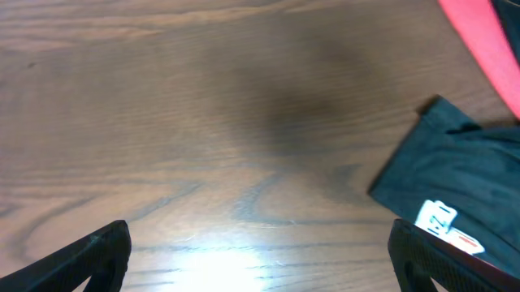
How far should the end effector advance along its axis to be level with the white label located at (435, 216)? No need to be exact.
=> 12 centimetres.
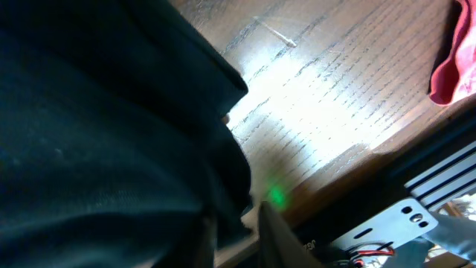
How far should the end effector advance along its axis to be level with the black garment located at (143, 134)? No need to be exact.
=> 4 centimetres.
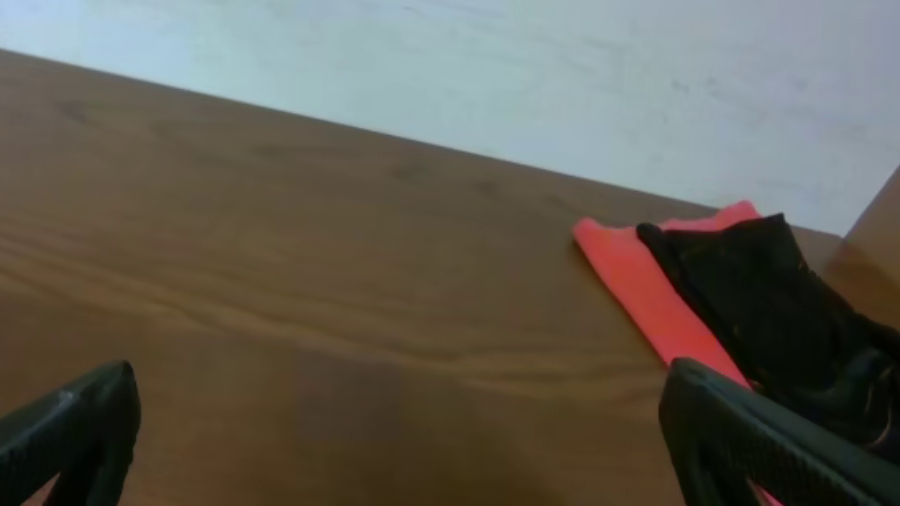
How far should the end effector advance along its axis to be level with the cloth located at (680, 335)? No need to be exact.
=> 25 centimetres.
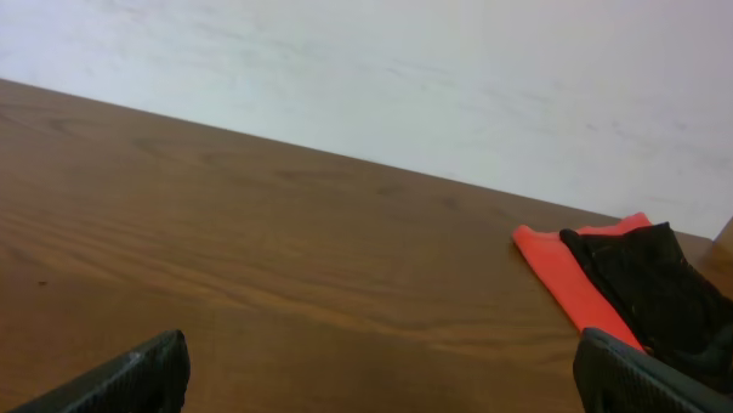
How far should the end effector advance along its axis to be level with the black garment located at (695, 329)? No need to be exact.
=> 23 centimetres.
